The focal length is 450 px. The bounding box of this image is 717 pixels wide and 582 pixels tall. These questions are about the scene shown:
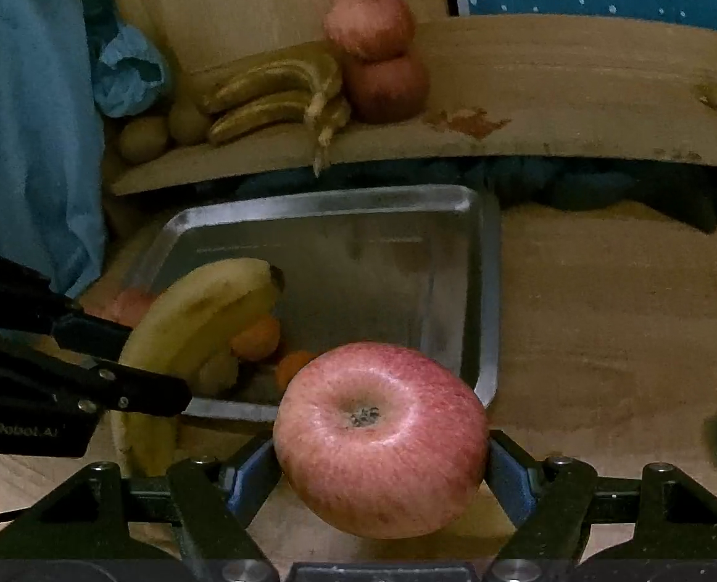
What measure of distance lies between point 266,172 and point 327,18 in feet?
0.47

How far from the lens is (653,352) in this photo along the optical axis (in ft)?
0.73

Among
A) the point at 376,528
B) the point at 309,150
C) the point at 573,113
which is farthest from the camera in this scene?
the point at 309,150

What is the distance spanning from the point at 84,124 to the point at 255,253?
0.25 metres

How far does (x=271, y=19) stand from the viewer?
1.283 feet

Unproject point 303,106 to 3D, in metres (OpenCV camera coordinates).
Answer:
(-0.048, -0.159, 0.374)

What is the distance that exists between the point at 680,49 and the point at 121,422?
1.561 feet

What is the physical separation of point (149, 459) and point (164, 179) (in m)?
0.30

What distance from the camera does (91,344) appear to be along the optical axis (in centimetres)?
19.6

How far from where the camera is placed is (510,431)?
216 mm

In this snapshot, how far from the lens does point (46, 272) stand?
0.40 metres

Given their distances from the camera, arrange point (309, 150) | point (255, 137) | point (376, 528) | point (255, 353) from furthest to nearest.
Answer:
point (255, 137)
point (309, 150)
point (255, 353)
point (376, 528)

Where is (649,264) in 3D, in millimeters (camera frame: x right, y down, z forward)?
(198, -22, 271)

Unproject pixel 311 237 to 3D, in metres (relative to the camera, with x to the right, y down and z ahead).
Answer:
(-0.037, -0.042, 0.356)

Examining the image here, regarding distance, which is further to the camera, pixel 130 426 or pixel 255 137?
pixel 255 137

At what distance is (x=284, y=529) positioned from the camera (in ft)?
0.68

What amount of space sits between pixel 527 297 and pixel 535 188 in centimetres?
9.7

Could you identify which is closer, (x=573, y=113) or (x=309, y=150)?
(x=573, y=113)

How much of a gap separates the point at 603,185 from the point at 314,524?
0.30 m

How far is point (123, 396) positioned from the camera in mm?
154

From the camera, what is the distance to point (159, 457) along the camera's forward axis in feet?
0.66

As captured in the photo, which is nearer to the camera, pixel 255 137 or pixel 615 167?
pixel 615 167

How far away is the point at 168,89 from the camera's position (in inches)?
16.76
